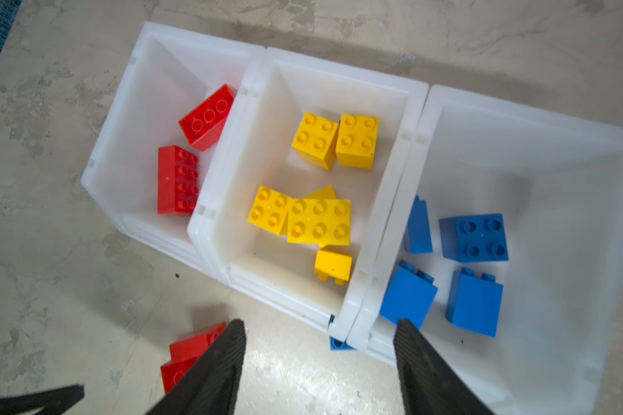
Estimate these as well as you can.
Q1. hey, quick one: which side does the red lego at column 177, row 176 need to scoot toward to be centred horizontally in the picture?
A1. right

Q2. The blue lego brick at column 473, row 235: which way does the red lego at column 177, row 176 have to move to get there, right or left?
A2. right

